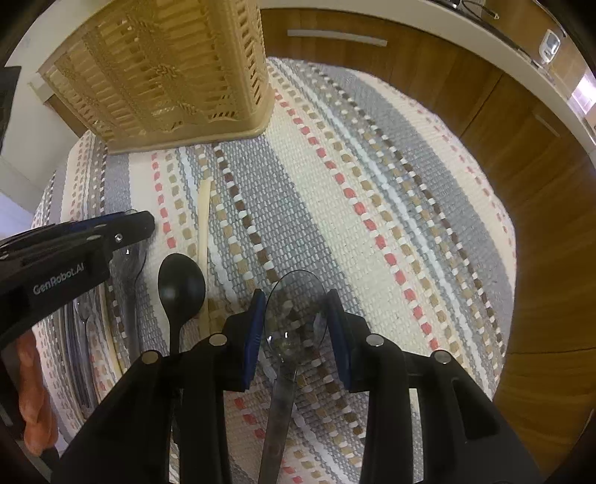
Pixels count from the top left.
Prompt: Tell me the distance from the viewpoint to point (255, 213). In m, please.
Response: approx. 0.147 m

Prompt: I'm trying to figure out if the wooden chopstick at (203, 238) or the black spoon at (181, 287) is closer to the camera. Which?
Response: the black spoon

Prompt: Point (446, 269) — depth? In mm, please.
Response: approx. 132 mm

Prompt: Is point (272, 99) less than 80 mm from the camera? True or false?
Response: false

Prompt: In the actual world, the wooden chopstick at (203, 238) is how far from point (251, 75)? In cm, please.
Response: approx. 11.6 cm

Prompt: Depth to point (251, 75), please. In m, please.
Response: approx. 0.122 m

